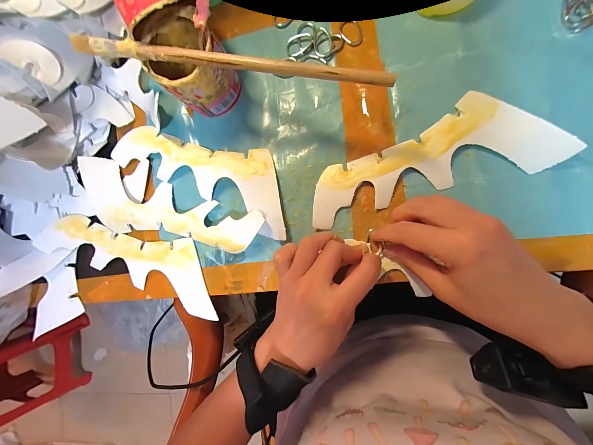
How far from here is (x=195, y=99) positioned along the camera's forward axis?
227 mm

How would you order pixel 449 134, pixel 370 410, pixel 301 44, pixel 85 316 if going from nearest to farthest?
pixel 370 410
pixel 449 134
pixel 301 44
pixel 85 316

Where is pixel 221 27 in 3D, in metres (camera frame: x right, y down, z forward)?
(-0.082, -0.213, 0.273)

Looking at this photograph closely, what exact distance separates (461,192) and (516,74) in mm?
114

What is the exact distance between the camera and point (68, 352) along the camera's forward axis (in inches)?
42.76

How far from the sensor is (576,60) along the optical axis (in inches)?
8.53

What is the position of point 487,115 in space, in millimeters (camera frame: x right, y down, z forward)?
(169, -95, 221)

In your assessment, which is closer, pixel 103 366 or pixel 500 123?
pixel 500 123

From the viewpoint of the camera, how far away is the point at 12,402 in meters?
1.036

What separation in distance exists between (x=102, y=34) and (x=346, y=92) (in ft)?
0.785

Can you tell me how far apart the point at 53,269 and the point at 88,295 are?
50 millimetres

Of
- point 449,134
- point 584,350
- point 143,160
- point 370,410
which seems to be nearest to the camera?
point 584,350

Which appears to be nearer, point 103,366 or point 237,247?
point 237,247

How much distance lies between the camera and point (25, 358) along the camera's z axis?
1.163 metres

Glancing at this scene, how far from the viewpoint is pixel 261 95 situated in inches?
10.44

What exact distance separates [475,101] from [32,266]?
1.643 ft

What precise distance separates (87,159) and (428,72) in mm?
368

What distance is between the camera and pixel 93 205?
28.2 cm

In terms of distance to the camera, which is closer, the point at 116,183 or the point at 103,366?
the point at 116,183

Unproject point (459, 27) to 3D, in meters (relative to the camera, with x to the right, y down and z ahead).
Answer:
(0.150, -0.179, 0.229)

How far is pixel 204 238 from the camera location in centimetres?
26.9

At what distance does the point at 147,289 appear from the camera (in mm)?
294

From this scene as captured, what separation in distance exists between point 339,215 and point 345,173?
1.67 inches
